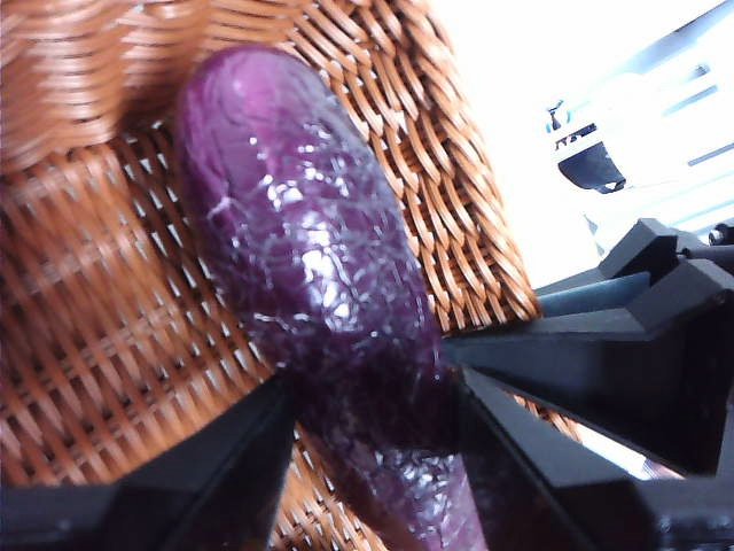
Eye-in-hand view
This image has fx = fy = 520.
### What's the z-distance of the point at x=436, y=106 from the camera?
0.171 metres

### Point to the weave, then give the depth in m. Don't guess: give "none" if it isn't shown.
x=103, y=333, 0.151 metres

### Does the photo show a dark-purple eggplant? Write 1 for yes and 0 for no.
1

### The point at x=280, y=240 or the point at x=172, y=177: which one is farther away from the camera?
the point at x=172, y=177

